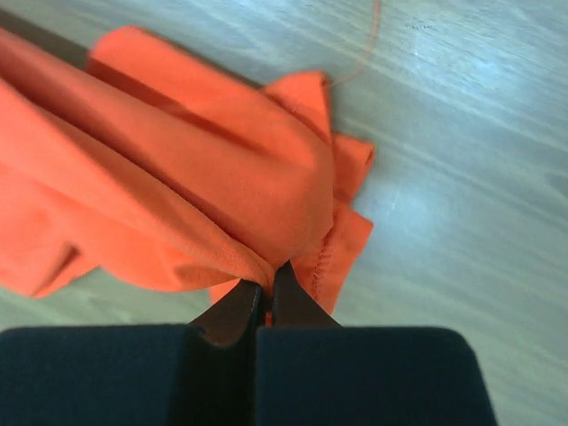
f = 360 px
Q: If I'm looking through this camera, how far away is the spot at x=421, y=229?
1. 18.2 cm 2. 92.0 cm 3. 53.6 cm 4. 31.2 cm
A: 1.
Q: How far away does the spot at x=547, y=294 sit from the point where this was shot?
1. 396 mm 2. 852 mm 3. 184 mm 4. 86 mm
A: 3.
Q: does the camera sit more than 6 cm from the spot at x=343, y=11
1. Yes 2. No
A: 1.
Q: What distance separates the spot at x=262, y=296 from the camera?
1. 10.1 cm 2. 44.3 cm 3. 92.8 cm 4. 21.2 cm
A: 1.
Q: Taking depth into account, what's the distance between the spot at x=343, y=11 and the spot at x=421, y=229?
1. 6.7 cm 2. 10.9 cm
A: 2.
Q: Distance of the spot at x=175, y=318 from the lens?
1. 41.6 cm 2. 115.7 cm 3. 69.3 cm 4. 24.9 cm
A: 4.
